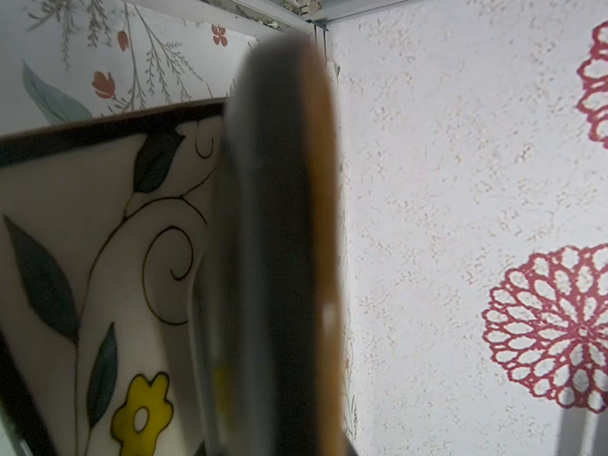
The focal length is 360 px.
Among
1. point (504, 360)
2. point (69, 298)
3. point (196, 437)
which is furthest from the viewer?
point (504, 360)

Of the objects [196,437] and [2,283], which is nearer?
[2,283]

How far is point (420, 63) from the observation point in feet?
1.479

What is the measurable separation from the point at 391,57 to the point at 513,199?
218 mm

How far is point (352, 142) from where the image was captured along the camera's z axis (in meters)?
0.504

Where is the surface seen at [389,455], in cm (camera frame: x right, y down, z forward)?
(14.5, 37.1, 61.9)

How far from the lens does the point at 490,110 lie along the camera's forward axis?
1.430 feet

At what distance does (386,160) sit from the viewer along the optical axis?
49.4cm

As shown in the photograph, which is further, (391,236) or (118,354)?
(391,236)

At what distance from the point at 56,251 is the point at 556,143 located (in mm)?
481

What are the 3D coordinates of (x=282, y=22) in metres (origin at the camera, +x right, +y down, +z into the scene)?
(-0.023, -0.182, 0.349)

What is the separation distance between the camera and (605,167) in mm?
410

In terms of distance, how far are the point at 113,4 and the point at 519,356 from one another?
1.837ft

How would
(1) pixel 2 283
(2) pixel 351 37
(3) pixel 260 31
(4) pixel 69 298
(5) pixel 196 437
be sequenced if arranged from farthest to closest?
(2) pixel 351 37 → (3) pixel 260 31 → (5) pixel 196 437 → (4) pixel 69 298 → (1) pixel 2 283

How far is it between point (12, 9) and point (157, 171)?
0.241 feet

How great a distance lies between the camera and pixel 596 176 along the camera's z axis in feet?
1.359

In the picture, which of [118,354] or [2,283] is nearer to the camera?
[2,283]

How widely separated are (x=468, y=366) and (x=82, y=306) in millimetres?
540

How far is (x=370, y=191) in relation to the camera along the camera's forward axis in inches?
20.18

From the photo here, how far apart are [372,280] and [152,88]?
0.428m

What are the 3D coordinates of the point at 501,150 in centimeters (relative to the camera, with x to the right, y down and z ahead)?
(22.7, -8.4, 44.1)

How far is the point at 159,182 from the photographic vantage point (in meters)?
0.135

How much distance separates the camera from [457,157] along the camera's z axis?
0.461 m
